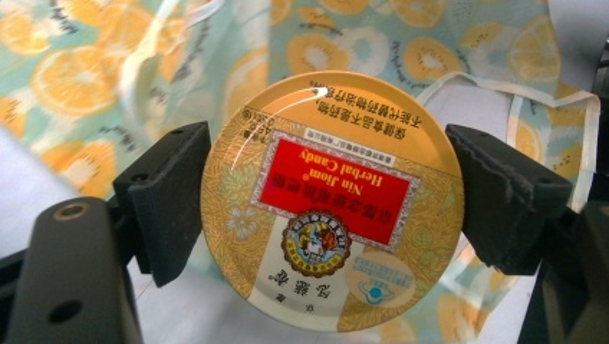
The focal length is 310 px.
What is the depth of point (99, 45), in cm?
20.1
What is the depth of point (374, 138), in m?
0.074
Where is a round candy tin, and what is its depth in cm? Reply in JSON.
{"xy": [332, 187], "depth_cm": 7.4}
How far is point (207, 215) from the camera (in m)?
0.075
